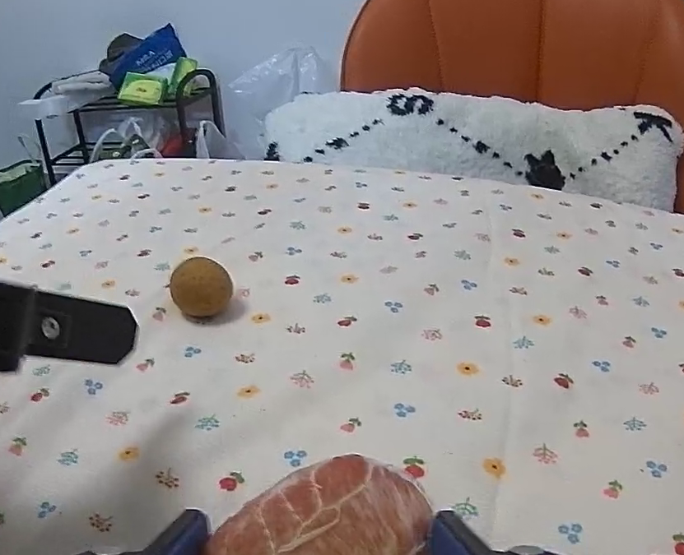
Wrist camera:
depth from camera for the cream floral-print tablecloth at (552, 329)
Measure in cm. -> I'd estimate 24.4 cm.
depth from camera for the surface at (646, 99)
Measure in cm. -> I'd estimate 67.4 cm.
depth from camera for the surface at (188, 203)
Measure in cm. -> I'd estimate 36.6 cm.
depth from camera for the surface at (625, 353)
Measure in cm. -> I'd estimate 22.9 cm.
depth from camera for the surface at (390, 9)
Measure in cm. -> I'd estimate 70.4 cm.
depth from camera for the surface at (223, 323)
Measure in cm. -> I'd estimate 25.4 cm.
